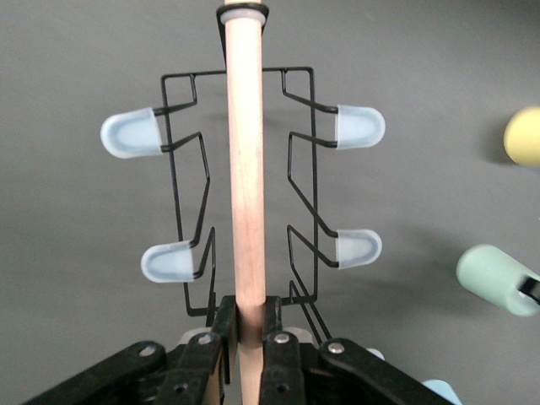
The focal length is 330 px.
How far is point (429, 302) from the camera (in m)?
0.49
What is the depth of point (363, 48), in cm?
38.8
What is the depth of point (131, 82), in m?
0.37
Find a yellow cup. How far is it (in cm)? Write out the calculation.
Location: (521, 134)
Edge pixels: (521, 110), (521, 164)
Size in the image = 164 - 110 = 54 px
Actual size ≈ 7.1 cm
Distance = focal length · actual size / size in the image = 330 · 7.1 / 54 = 43.4 cm
